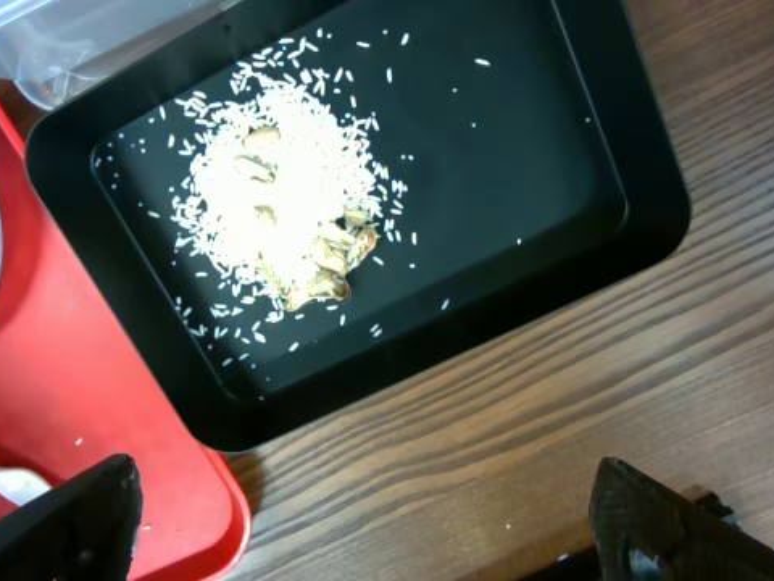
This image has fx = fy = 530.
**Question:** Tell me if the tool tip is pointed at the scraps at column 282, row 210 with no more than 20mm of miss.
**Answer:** Nope

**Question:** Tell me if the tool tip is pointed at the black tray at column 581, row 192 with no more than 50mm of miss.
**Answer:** Nope

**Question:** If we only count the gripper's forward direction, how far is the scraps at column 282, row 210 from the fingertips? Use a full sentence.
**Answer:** Only counting the approach direction, the scraps at column 282, row 210 is forward of the fingertip plane by 19.1cm.

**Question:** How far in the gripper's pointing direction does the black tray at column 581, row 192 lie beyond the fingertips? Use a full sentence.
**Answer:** Only counting the approach direction, the black tray at column 581, row 192 is forward of the fingertip plane by 20.0cm.

